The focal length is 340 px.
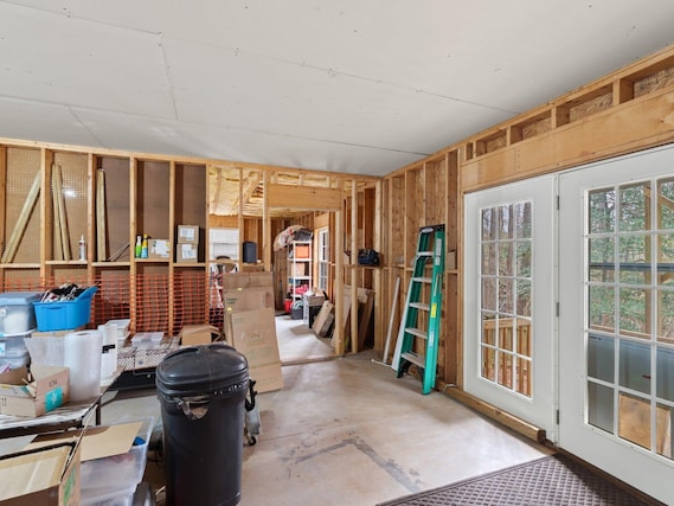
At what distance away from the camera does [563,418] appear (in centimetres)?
258

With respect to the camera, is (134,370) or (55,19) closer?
(55,19)

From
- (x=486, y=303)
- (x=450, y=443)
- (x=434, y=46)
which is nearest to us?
(x=434, y=46)

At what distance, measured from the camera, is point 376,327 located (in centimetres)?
537

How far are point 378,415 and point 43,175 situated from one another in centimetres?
450

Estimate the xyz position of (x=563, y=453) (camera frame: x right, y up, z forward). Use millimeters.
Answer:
(1723, -1525, 2562)

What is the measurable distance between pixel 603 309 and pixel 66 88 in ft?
14.0

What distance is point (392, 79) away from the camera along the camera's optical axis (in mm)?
2397

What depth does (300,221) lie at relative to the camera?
32.0 ft

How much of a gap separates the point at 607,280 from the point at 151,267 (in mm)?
4675

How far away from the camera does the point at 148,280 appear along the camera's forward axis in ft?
13.8

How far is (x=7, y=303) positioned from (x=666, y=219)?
524 centimetres

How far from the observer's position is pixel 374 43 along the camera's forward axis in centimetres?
199

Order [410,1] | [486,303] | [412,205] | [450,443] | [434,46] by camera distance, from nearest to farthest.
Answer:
[410,1] < [434,46] < [450,443] < [486,303] < [412,205]

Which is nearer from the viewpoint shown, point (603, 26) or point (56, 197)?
point (603, 26)

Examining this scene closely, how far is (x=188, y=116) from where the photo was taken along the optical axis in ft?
10.1

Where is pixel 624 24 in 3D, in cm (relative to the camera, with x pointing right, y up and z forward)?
(156, 124, 183)

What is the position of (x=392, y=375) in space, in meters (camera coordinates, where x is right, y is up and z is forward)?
(0.71, -1.56, 4.29)

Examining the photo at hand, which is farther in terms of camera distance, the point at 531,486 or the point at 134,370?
the point at 134,370

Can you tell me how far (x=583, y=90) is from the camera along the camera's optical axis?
8.12 ft

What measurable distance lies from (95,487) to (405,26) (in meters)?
2.85

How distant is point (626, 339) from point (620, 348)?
0.08 m

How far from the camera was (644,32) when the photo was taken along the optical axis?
191 cm
